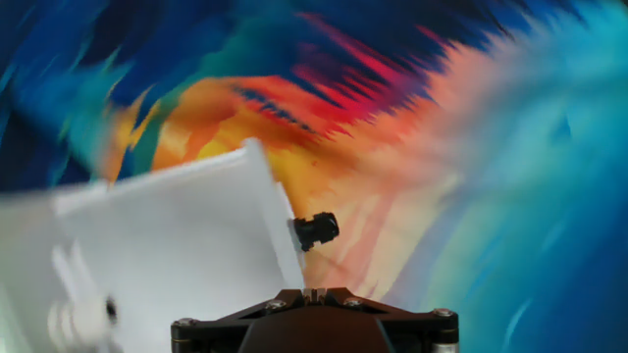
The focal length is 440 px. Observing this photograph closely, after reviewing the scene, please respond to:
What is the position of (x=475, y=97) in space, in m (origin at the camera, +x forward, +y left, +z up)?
(0.428, -0.151, 0.082)

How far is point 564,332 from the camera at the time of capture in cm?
45.1

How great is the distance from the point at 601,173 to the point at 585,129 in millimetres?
46

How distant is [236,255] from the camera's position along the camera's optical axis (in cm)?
43.6

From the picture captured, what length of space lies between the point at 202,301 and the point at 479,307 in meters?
0.276

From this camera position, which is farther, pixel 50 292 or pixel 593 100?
pixel 593 100

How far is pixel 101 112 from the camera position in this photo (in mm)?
429

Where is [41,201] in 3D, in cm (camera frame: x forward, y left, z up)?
(32.1, 20.0, -1.3)

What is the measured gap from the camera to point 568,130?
0.431 meters

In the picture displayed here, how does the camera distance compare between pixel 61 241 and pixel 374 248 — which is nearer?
pixel 61 241

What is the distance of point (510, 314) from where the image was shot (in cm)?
44.9

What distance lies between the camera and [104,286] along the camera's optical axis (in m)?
0.436

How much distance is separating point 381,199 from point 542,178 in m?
0.158

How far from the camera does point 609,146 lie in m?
0.432

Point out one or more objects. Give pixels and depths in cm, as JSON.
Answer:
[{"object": "handle", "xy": [316, 230], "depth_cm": 36.2}]

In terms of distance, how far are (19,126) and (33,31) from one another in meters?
0.091

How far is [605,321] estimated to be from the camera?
0.450 metres

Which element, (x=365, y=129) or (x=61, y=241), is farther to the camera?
(x=365, y=129)
